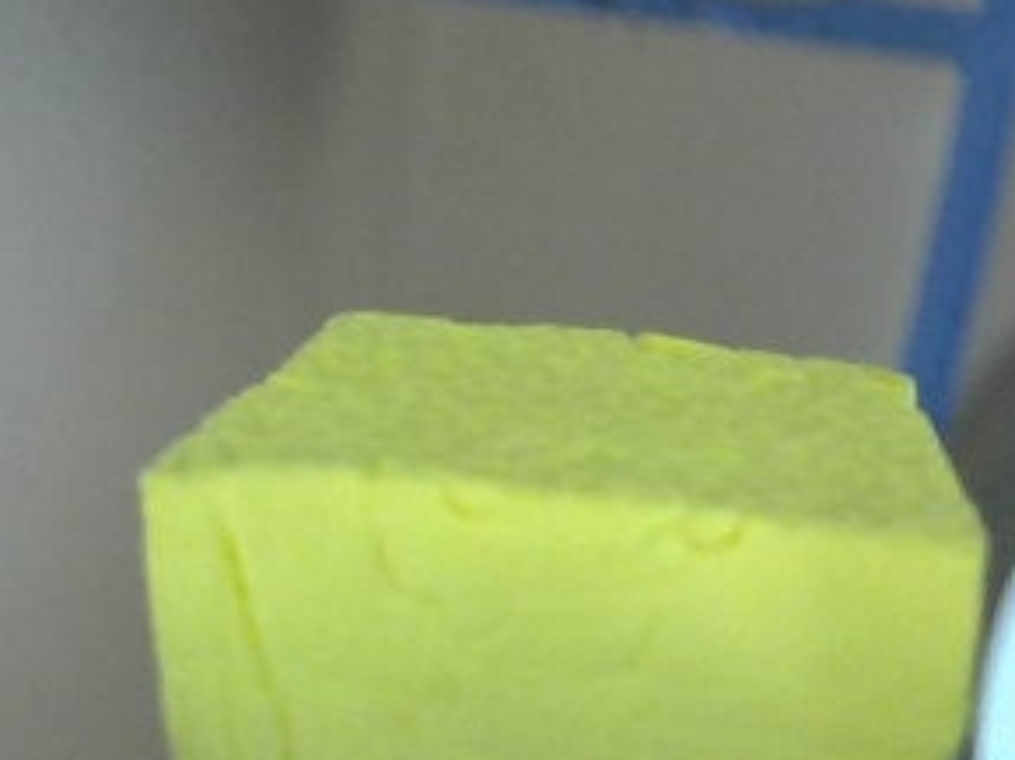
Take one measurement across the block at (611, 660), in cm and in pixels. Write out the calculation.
Actual size ≈ 5.8 cm
Endpoints: (155, 660), (974, 660)
Size in pixels = 974 - 155 = 819 px
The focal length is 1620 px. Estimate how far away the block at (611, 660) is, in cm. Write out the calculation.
Distance from the camera = focal length · actual size / size in pixels = 1620 · 5.8 / 819 = 11.5 cm
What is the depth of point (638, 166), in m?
0.279
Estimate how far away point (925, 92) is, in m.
0.271
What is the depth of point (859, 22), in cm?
27.0
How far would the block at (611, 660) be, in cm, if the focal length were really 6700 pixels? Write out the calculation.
Distance from the camera = focal length · actual size / size in pixels = 6700 · 5.8 / 819 = 47.4 cm
